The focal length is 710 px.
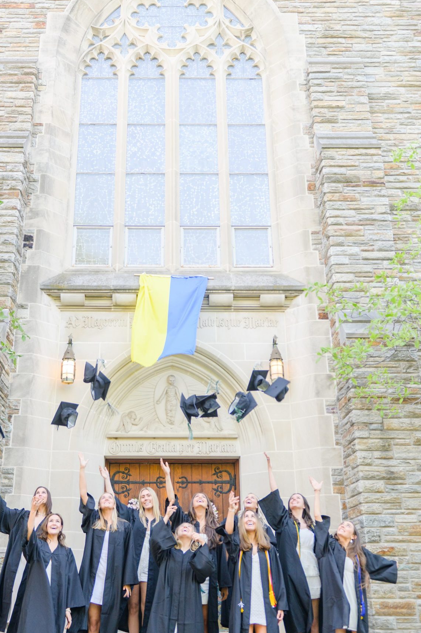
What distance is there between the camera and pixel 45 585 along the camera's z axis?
5174 mm

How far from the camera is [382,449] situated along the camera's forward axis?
7.82 metres

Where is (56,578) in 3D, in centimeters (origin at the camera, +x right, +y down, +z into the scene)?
(-115, 195, 527)

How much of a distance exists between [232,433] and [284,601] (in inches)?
151

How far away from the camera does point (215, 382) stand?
9070 mm

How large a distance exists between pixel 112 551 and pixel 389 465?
3.38 metres

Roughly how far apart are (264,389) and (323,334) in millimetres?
1388

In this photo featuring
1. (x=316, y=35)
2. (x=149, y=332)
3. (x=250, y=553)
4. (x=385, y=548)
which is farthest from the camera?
(x=316, y=35)

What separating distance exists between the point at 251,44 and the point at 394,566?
8478 mm

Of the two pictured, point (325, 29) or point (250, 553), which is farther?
point (325, 29)

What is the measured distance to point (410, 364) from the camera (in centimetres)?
814

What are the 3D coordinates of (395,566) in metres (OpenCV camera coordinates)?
(1.54, 2.08, 6.04)

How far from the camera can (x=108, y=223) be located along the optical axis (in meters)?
9.95

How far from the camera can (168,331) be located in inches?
341

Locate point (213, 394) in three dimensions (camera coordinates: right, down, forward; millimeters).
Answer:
(25, 822, 7522)

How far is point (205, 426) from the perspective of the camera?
9.10m

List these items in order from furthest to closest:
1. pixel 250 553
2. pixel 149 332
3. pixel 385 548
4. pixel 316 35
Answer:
pixel 316 35 → pixel 149 332 → pixel 385 548 → pixel 250 553

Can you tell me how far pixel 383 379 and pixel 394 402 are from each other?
694mm

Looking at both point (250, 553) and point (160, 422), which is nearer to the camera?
point (250, 553)

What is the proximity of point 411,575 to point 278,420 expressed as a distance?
2.37 metres

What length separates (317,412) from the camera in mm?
8721

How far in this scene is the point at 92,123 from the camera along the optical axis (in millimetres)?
10618

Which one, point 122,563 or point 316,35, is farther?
point 316,35
